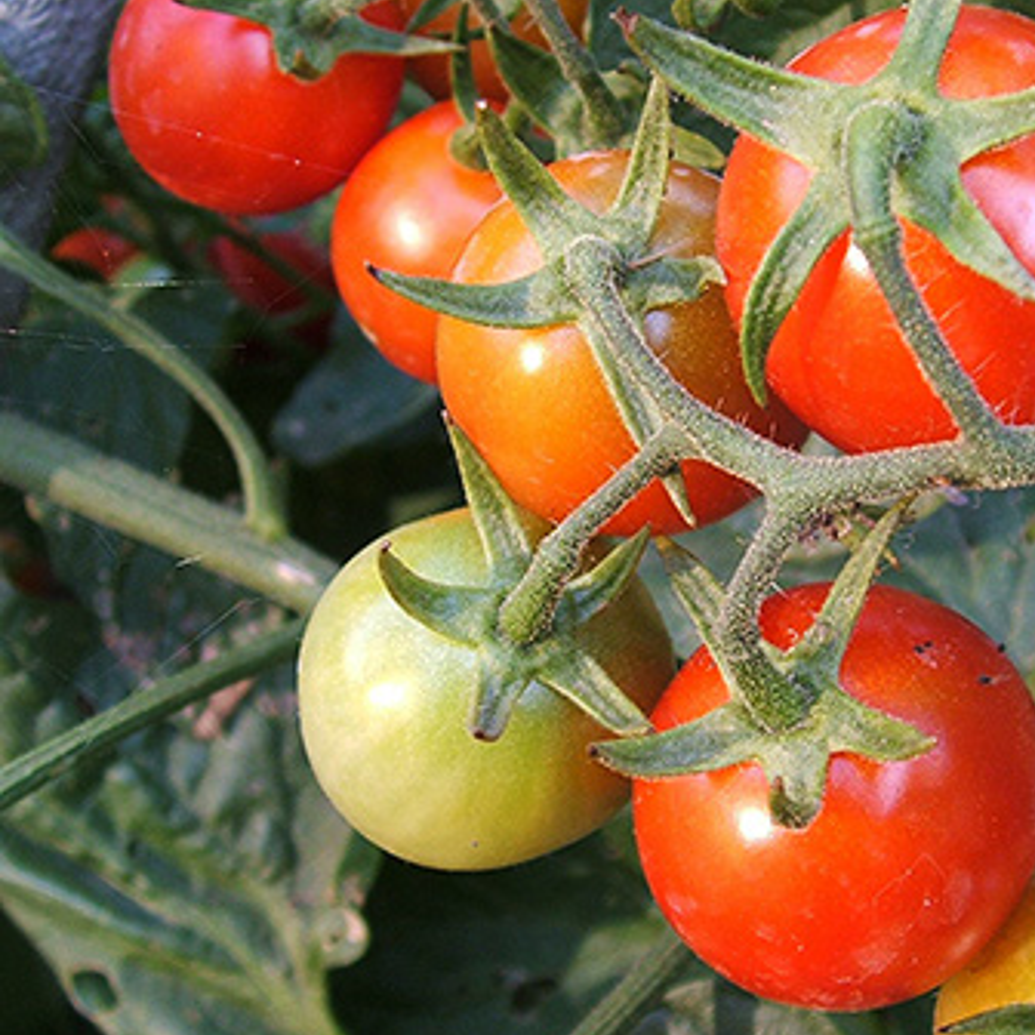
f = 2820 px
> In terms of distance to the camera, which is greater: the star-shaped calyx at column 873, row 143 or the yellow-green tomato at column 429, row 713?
The yellow-green tomato is further.
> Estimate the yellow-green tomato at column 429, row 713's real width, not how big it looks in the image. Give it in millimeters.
26 millimeters, roughly.
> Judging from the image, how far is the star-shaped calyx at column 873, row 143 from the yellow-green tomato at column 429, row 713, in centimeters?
About 5.7 centimeters apart.
